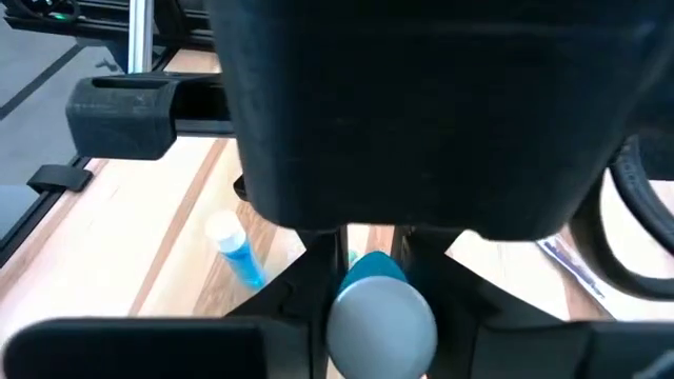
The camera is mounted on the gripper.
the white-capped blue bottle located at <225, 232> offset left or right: Left 8.5 centimetres
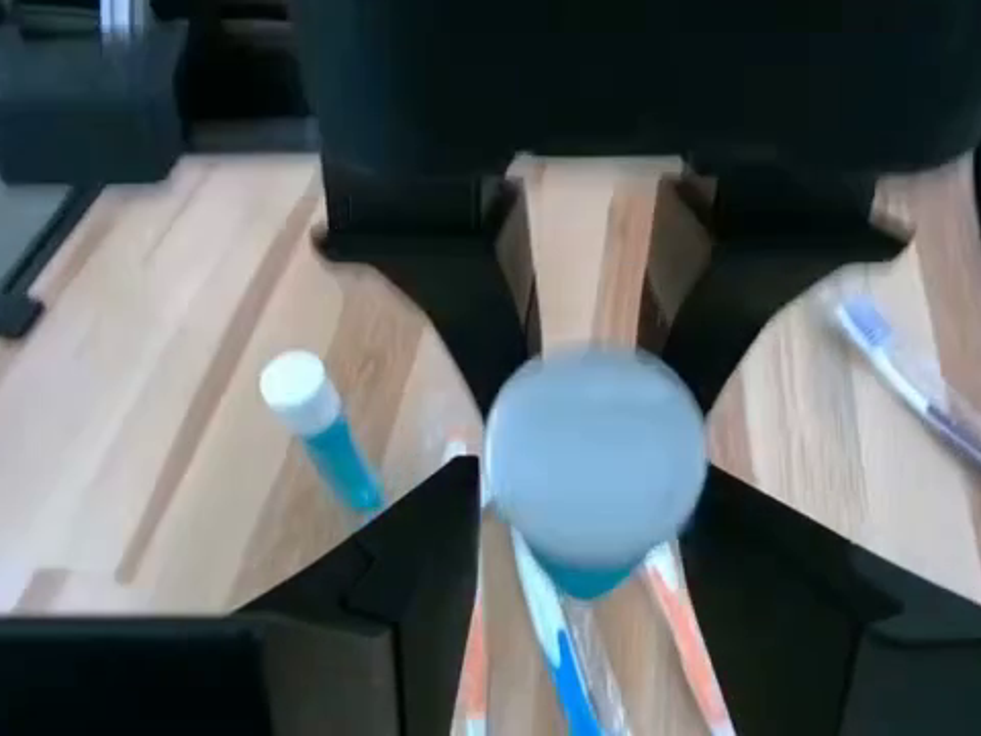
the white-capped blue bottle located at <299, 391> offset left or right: Left 8.5 centimetres
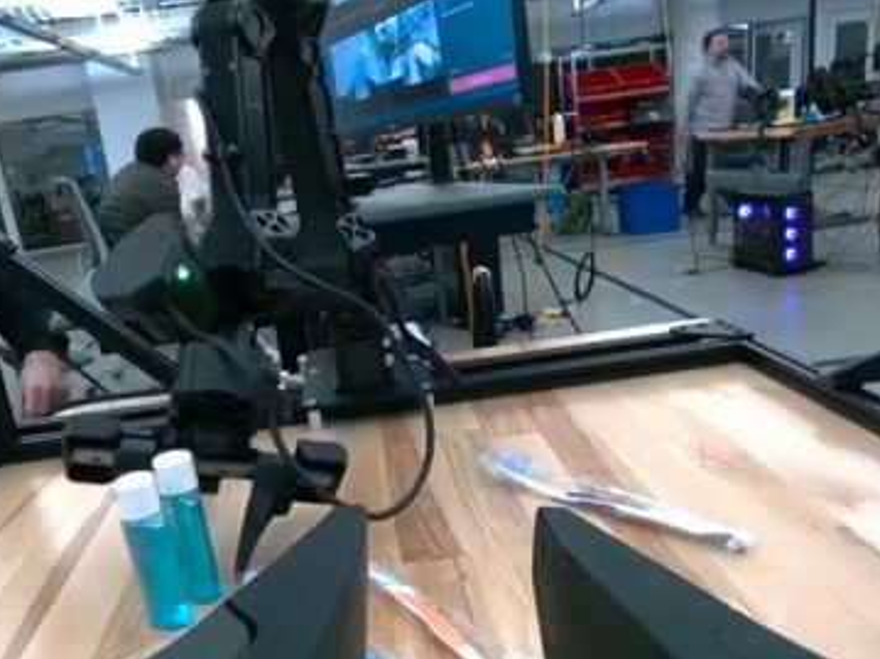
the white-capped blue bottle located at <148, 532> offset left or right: Left 13.6 centimetres
